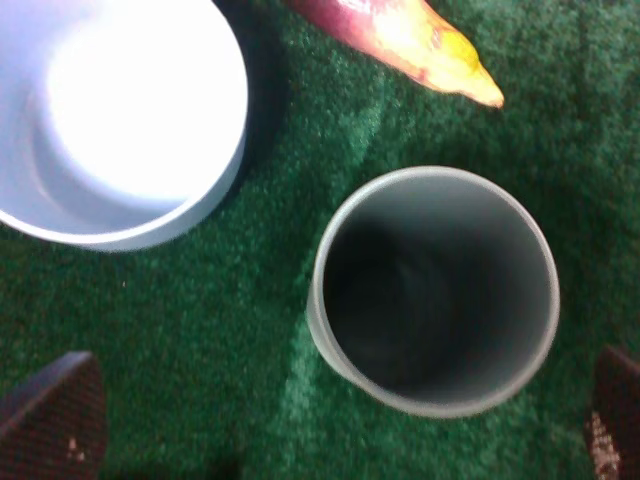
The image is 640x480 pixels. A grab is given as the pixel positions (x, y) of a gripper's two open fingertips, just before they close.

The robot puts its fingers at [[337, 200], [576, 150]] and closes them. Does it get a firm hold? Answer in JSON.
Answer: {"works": false, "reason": "finger_hits_object"}

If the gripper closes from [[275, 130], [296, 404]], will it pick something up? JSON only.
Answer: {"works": false, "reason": "slips"}

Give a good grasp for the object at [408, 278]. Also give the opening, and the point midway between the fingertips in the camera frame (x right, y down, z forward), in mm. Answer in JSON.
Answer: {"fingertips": [[366, 164], [461, 432]], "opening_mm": 90, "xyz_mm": [32, 22, 195]}

